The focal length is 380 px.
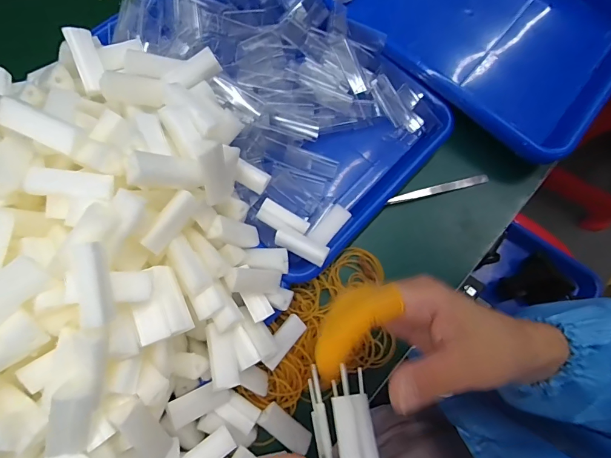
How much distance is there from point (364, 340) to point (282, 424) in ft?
0.323

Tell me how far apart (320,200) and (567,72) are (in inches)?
14.46

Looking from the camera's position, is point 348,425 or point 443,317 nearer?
point 348,425

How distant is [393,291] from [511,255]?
0.554 metres

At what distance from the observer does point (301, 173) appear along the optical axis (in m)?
0.369

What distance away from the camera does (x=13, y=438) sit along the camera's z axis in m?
0.199

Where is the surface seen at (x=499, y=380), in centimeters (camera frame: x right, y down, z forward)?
(10.6, 8.3, 22.0)

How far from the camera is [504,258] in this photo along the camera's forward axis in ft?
2.288

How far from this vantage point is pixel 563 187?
3.940 ft

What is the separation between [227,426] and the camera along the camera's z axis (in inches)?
11.59

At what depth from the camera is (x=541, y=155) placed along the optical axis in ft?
1.262

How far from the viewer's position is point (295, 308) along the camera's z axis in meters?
0.339

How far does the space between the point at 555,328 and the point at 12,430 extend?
337mm

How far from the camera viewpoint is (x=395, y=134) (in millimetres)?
398

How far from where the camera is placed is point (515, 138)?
0.389 metres

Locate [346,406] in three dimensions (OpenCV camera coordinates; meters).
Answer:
(0.022, 0.097, 0.214)

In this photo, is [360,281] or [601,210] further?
[601,210]

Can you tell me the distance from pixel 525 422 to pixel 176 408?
28.3 centimetres

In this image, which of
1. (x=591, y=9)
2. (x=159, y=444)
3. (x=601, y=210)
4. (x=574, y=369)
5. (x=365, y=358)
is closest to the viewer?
(x=159, y=444)

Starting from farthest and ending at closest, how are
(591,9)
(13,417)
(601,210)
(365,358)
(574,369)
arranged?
(601,210) → (591,9) → (365,358) → (574,369) → (13,417)

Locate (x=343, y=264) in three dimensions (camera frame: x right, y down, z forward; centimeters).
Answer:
(3.4, 3.3, 36.4)

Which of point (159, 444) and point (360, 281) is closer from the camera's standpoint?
point (159, 444)

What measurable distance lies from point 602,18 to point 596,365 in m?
0.420
